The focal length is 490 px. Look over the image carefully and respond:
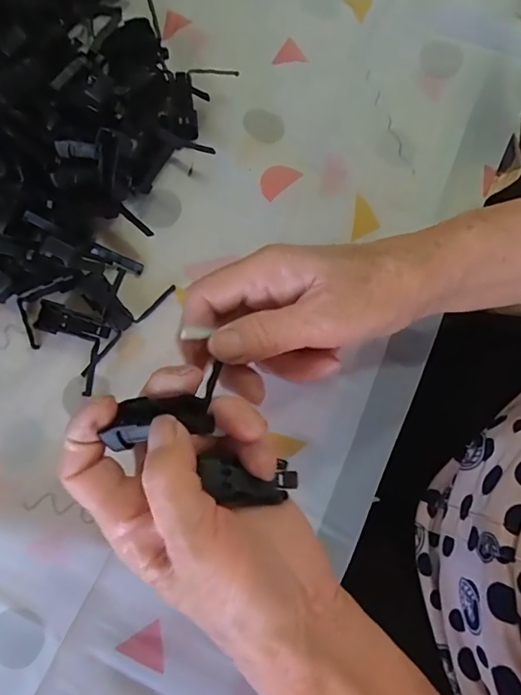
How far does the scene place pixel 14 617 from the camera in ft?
0.913

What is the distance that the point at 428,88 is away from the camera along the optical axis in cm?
37.5

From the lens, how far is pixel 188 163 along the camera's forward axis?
1.213 feet

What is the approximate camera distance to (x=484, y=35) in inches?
14.64

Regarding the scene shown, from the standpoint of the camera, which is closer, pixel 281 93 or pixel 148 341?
pixel 148 341

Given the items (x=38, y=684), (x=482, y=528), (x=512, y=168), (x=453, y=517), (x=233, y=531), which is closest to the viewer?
(x=233, y=531)

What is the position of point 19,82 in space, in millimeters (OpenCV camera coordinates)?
(-156, -171, 317)

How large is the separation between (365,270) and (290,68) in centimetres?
23.8

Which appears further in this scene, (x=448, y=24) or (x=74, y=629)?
(x=448, y=24)

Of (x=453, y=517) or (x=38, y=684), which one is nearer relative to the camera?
(x=38, y=684)

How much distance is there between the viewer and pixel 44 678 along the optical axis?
0.270 meters

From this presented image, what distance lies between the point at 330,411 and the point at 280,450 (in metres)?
0.041

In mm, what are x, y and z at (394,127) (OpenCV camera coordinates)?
(102, -167, 370)

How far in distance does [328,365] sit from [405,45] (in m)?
0.278

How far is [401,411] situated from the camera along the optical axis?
1.057 feet

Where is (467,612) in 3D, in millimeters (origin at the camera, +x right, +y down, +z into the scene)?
(136, 174, 322)

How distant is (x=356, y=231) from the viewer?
34.6 centimetres

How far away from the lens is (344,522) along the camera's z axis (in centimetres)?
30.1

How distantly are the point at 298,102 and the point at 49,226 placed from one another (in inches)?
8.15

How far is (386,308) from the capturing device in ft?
0.774

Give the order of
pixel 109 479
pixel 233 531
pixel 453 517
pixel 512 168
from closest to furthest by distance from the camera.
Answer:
pixel 233 531 → pixel 109 479 → pixel 453 517 → pixel 512 168

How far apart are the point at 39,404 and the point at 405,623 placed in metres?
0.369

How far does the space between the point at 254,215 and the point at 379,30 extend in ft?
0.627
